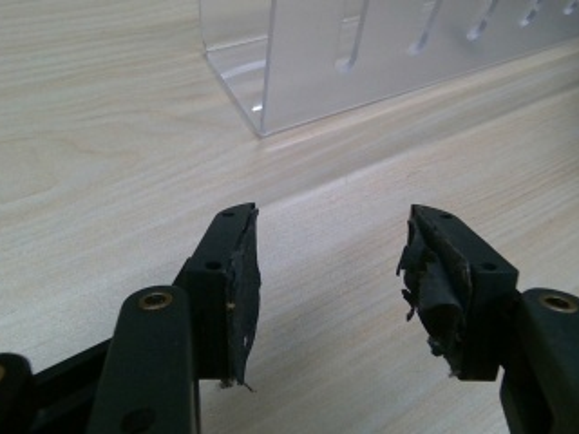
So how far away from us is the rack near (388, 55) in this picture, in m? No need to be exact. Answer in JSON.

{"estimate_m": 0.18}

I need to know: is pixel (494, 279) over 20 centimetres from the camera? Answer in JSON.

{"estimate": false}

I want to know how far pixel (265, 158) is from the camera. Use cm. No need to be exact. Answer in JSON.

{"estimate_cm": 18}

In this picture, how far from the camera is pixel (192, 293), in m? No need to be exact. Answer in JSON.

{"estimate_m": 0.07}

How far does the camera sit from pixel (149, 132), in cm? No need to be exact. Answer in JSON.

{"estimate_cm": 18}

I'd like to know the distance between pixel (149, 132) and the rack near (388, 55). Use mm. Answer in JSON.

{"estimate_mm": 117}

